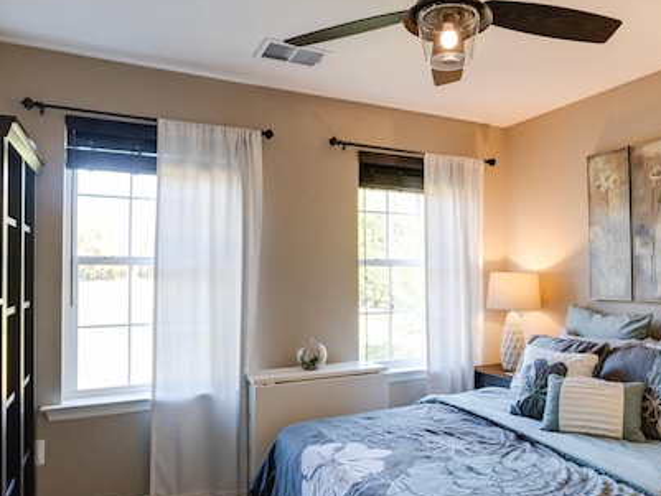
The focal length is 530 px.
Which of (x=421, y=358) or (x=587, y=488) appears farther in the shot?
(x=421, y=358)

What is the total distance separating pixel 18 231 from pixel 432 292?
8.35 feet

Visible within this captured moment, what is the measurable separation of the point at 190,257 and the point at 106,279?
19.5 inches

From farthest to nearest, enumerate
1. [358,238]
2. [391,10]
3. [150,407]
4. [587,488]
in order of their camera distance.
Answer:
[358,238] → [150,407] → [391,10] → [587,488]

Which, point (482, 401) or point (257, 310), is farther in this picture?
point (257, 310)

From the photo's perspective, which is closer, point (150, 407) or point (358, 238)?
point (150, 407)

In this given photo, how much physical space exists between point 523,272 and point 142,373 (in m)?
2.76

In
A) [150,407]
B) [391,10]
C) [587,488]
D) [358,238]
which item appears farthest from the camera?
[358,238]

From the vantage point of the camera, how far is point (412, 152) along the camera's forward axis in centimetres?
392

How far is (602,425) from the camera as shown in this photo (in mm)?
2179

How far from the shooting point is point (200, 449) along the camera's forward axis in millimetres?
3197

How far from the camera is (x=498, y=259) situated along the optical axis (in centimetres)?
419

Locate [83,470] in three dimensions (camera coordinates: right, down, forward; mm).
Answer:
(-1355, 1242, 3064)

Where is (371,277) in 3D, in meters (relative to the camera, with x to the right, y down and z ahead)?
(0.32, 0.22, 3.89)

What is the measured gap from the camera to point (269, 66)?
326 cm

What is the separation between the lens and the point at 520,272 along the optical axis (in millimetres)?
3980

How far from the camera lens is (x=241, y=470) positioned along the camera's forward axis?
3.24 meters

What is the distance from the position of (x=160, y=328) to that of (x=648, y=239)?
116 inches

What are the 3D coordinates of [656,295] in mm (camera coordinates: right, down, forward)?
(1950, 282, 2940)

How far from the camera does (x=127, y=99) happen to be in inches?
129

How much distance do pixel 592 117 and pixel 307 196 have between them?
79.4 inches

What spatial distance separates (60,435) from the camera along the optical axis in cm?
305

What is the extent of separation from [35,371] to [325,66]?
2.34 meters
